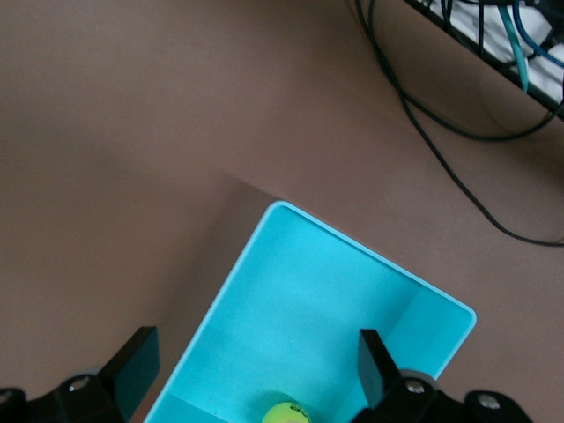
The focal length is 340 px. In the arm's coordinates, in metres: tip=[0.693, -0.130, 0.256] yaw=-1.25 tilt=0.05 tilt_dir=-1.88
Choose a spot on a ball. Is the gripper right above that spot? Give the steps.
Ball: pixel (294, 410)
Spot straight below the gripper: (264, 231)
Error right in the picture ≈ 0.034 m
Error up in the picture ≈ -0.228 m
Picture right, in the arm's axes = (cos(yaw), sin(yaw)) = (cos(-1.25), sin(-1.25)) = (0.315, -0.949)
Picture up, in the arm's axes = (-sin(yaw), cos(yaw)) = (0.949, 0.315)
Move = error right × picture right + error up × picture up = 0.034 × (0.315, -0.949) + (-0.228) × (0.949, 0.315) = (-0.206, -0.104) m
Goal = tip + move = (0.693, -0.130) + (-0.206, -0.104) = (0.487, -0.234) m
Length of the move = √((-0.206)² + (-0.104)²) = 0.231 m
Lined up (within 0.02 m)? 0.231 ≥ 0.02, so no
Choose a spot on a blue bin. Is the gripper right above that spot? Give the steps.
Blue bin: pixel (275, 341)
Spot straight below the gripper: (264, 231)
Error right in the picture ≈ 0.012 m
Error up in the picture ≈ -0.148 m
Picture right, in the arm's axes = (cos(yaw), sin(yaw)) = (cos(-1.25), sin(-1.25)) = (0.315, -0.949)
Picture up, in the arm's axes = (-sin(yaw), cos(yaw)) = (0.949, 0.315)
Move = error right × picture right + error up × picture up = 0.012 × (0.315, -0.949) + (-0.148) × (0.949, 0.315) = (-0.137, -0.058) m
Goal = tip + move = (0.693, -0.130) + (-0.137, -0.058) = (0.556, -0.188) m
Length of the move = √((-0.137)² + (-0.058)²) = 0.149 m
Lined up (within 0.02 m)? 0.149 ≥ 0.02, so no
